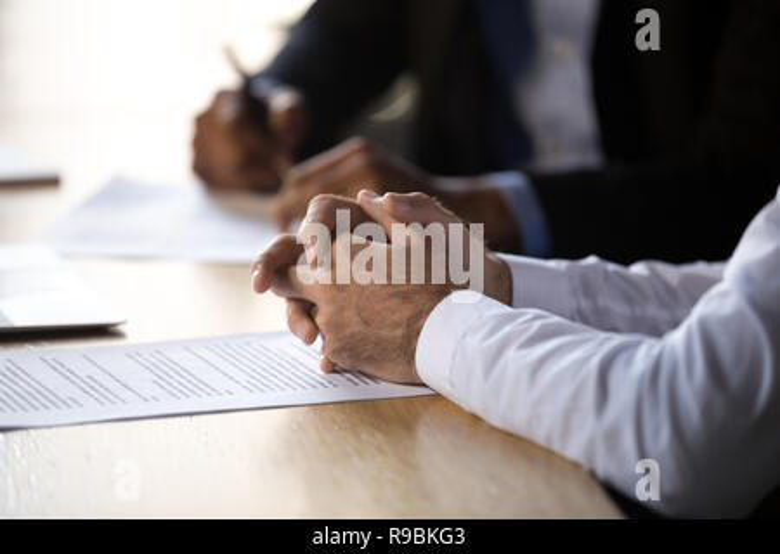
**Question:** Between the white paper document at (165, 224) and the white shirt cuff at (448, 338), how far is it? Give it in cm. Leave out the unit.
**Answer:** 55.0

**Question:** Between the spot at (611, 369) and the spot at (290, 466), how far is it? Give it in cm. Leave out the unit.
**Answer:** 21.7

**Question:** Between the spot at (162, 262) and the spot at (155, 473), how far is it? Give it in cm. Leave out the unit.
**Answer:** 45.4

**Question:** Range to the spot at (611, 369)? Give it in cm. Leave out the unit.
**Answer:** 101.6

